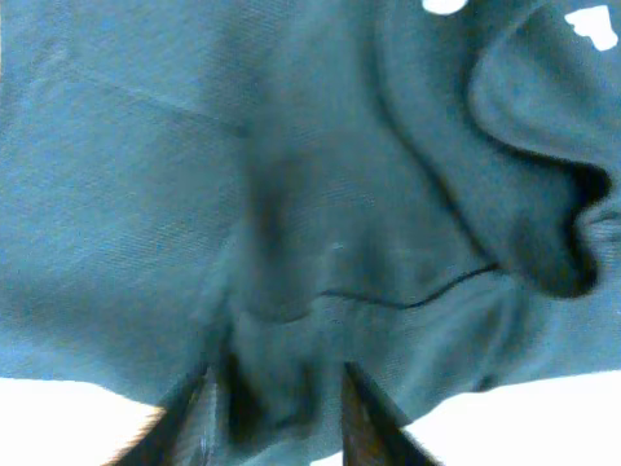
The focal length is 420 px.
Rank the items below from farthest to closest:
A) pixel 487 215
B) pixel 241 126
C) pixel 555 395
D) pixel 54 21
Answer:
pixel 555 395
pixel 487 215
pixel 241 126
pixel 54 21

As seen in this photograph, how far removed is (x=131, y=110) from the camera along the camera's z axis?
0.105m

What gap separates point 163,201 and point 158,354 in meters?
0.044

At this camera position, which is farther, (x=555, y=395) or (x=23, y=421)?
(x=555, y=395)

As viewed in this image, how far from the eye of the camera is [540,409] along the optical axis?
0.189 m

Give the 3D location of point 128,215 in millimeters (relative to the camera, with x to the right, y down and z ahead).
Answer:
(-49, -5, 110)

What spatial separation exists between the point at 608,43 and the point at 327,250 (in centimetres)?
11.3

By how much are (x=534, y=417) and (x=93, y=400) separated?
17.9 cm

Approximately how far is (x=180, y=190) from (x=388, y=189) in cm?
6.1

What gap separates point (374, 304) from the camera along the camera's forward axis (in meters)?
0.134

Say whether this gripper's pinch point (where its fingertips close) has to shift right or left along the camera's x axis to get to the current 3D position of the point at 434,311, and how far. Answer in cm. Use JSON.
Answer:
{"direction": "right", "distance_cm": 4.8}

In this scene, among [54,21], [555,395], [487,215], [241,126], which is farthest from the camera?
[555,395]

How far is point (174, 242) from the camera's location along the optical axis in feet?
0.378

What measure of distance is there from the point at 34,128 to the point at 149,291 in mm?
51

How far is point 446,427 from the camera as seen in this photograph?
170 mm

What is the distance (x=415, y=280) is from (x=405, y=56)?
67 millimetres

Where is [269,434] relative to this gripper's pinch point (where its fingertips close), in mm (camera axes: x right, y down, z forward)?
(-5, 29, 36)

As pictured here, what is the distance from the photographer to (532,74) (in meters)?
0.131

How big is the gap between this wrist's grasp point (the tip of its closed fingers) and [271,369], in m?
0.034

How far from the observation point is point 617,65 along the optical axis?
0.468 ft

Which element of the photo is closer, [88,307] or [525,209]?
[88,307]

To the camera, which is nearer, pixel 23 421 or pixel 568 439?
pixel 23 421

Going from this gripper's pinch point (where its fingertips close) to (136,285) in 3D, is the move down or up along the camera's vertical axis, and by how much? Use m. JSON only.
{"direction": "up", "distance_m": 0.019}

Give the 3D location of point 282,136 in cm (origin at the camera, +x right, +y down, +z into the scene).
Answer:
(-0.8, -2.7, 11.6)

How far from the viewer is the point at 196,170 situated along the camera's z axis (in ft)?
0.373

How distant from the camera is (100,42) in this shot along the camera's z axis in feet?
0.316

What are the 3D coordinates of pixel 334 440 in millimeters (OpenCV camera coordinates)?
(8, 68, 138)
